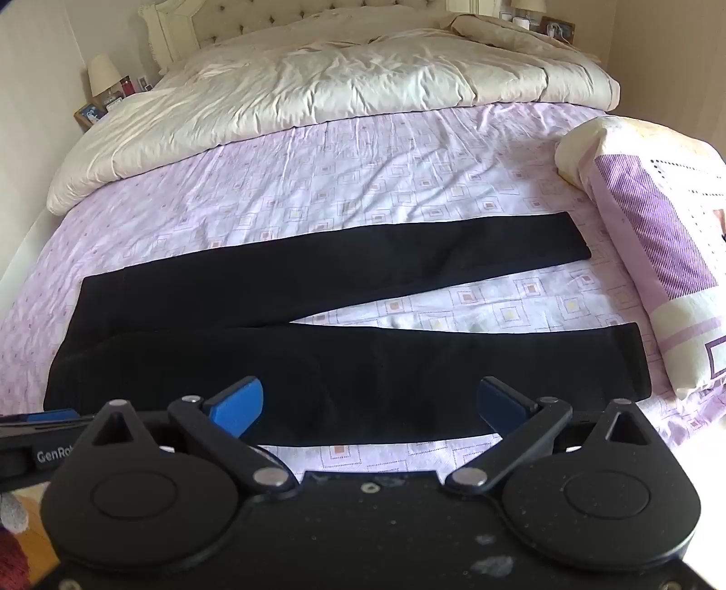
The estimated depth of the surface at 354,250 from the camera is 45.3 cm.
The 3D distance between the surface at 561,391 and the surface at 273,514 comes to 35.3 cm.
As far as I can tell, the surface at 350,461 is 31.1 cm from the camera.
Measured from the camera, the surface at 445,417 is 32.2 cm away.
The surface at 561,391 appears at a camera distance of 31.4 cm.
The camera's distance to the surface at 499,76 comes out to 66.4 cm.
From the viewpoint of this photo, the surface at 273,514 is 4.6 cm away.
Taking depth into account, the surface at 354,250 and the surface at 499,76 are 62.8 cm apart.
